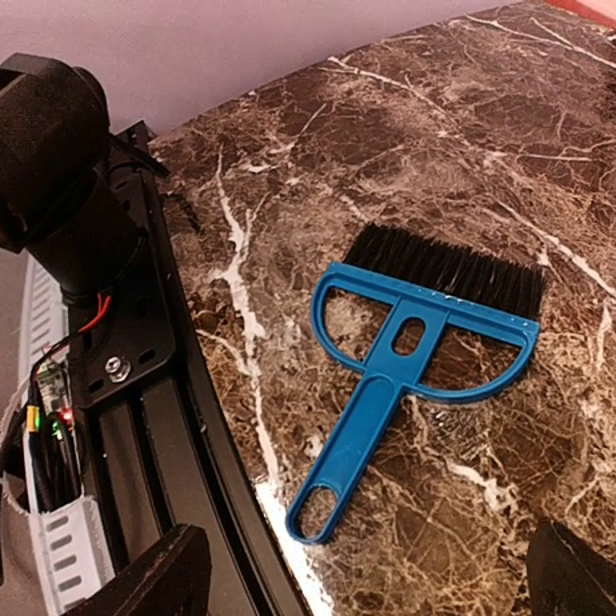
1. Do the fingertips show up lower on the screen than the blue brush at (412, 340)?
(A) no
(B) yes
B
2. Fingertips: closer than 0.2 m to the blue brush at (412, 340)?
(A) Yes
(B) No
A
